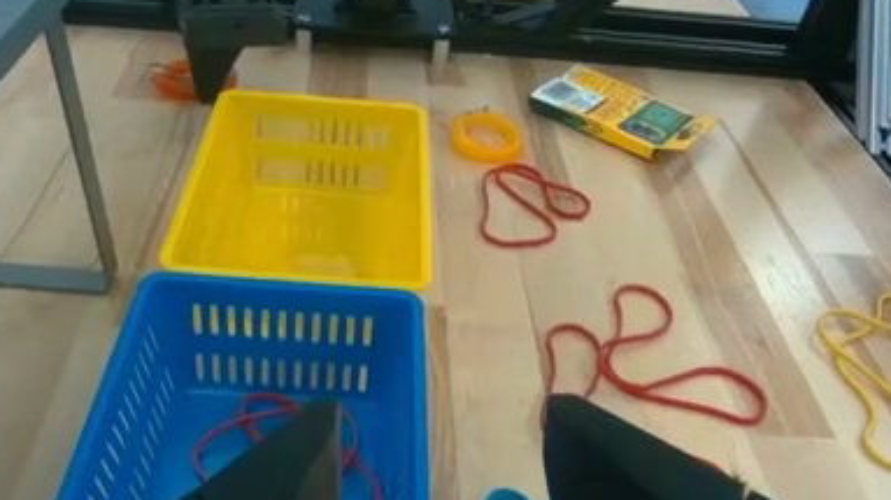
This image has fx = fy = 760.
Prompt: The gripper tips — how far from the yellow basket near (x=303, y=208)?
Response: roughly 33.9 cm

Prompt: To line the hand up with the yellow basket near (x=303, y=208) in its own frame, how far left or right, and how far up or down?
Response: left: 5.8 cm and down: 4.5 cm

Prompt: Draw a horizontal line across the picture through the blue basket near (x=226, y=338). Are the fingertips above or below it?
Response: below

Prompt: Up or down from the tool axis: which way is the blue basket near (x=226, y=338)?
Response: down

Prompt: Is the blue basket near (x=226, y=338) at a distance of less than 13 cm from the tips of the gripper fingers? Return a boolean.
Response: false

